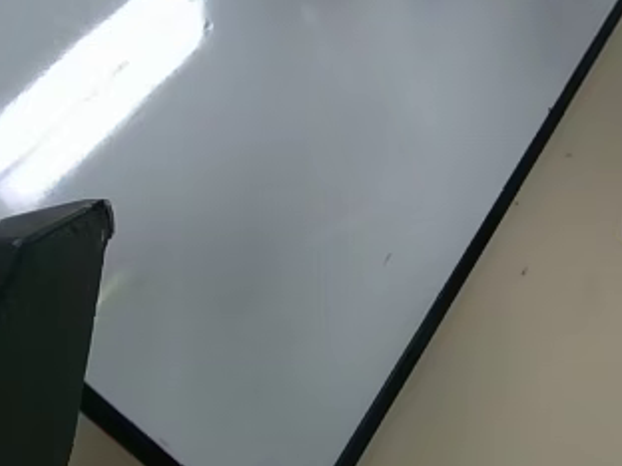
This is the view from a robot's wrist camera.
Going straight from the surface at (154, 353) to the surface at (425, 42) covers 122 millimeters.
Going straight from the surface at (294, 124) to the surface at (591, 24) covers 126 millimeters.
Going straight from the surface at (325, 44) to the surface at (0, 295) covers 162 millimeters.
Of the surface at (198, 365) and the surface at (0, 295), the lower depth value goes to the surface at (0, 295).
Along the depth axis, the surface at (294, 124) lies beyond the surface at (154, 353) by 28 millimeters.
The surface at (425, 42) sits 234 millimeters from the camera.
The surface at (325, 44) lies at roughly 218 millimeters from the camera.
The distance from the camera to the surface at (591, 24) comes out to 268 millimeters.
